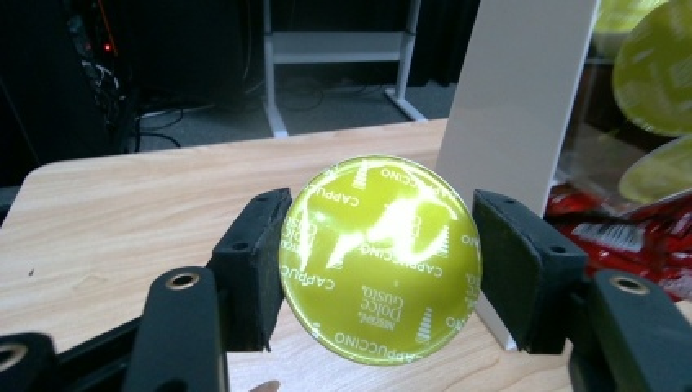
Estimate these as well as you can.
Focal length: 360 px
camera depth of the surface at x=28, y=121 (inches) = 42.2
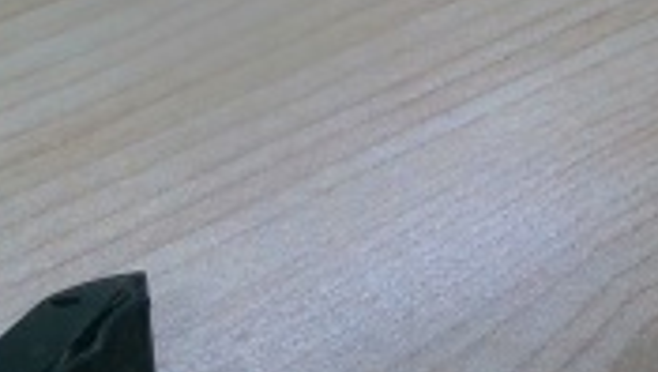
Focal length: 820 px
camera depth of the surface at x=389, y=137 (inches) = 5.0
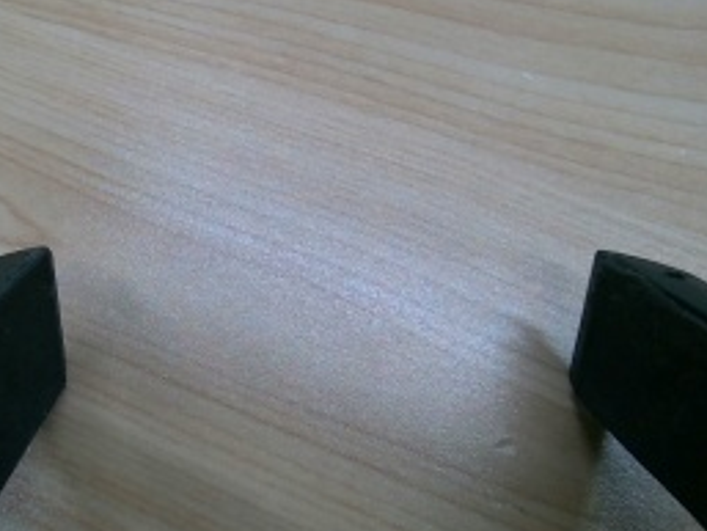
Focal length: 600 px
camera depth of the surface at x=226, y=477 (inches) = 3.7
